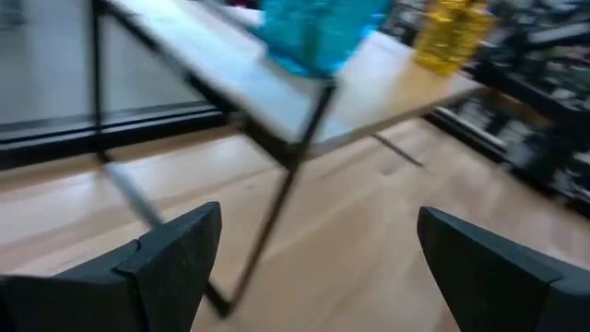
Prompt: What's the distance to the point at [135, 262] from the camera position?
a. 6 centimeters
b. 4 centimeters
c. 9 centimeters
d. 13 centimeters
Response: a

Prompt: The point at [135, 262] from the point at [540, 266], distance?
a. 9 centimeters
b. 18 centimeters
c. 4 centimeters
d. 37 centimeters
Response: a

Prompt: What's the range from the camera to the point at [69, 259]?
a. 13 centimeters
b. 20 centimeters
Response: b

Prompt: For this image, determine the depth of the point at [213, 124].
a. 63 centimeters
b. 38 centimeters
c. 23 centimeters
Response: b

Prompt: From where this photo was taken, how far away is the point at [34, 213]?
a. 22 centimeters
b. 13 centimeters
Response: a

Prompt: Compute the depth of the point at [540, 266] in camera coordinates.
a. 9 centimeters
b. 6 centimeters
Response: b

